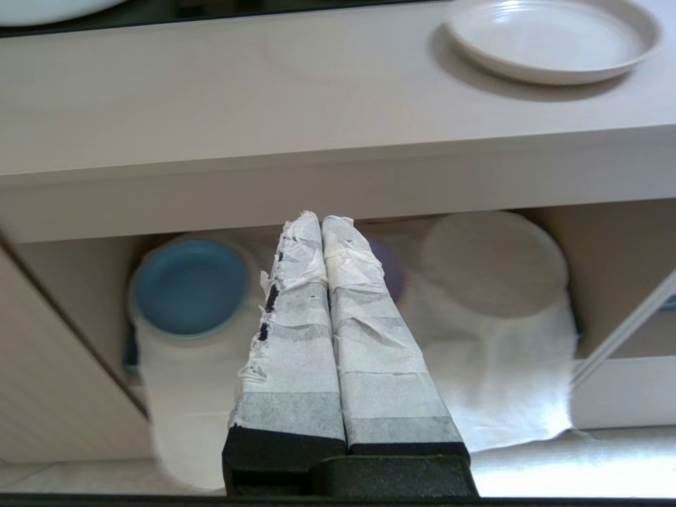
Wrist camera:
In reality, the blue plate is 20.2 cm wide.
